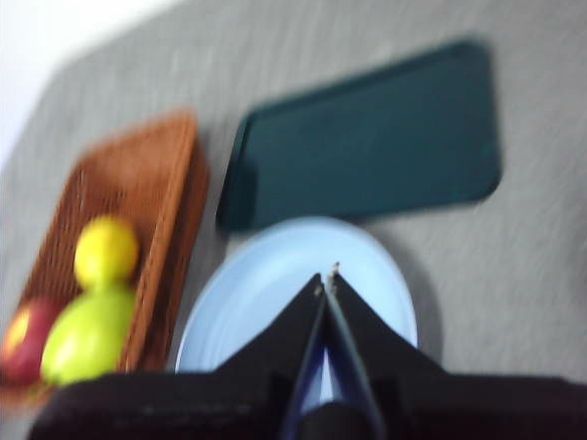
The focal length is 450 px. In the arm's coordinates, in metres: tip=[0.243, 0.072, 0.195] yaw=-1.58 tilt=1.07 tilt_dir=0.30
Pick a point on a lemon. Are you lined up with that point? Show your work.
Lemon: pixel (106, 249)
Spot straight below the gripper: (485, 421)
Error right in the picture: about -0.318 m
Error up in the picture: about 0.167 m
Picture right, in the arm's axes = (cos(yaw), sin(yaw)) = (cos(-1.58), sin(-1.58)) = (-0.009, -1.000)
Picture up, in the arm's axes = (-sin(yaw), cos(yaw)) = (1.000, -0.009)
Move = error right * picture right + error up * picture up = -0.318 * (-0.009, -1.000) + 0.167 * (1.000, -0.009) = (0.170, 0.316) m
Goal = tip + move = (0.243, 0.072) + (0.170, 0.316) = (0.413, 0.388) m
Length of the move = sqrt(0.170^2 + 0.316^2) = 0.359 m
Lined up (within 0.02 m)? 0.359 >= 0.02, so no
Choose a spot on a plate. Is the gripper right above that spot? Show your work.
Plate: pixel (269, 279)
Spot straight below the gripper: (485, 421)
Error right in the picture: about -0.152 m
Error up in the picture: about 0.118 m
Picture right, in the arm's axes = (cos(yaw), sin(yaw)) = (cos(-1.58), sin(-1.58)) = (-0.009, -1.000)
Picture up, in the arm's axes = (-sin(yaw), cos(yaw)) = (1.000, -0.009)
Move = error right * picture right + error up * picture up = -0.152 * (-0.009, -1.000) + 0.118 * (1.000, -0.009) = (0.119, 0.151) m
Goal = tip + move = (0.243, 0.072) + (0.119, 0.151) = (0.362, 0.223) m
Length of the move = sqrt(0.119^2 + 0.151^2) = 0.192 m
Lined up (within 0.02 m)? 0.192 >= 0.02, so no
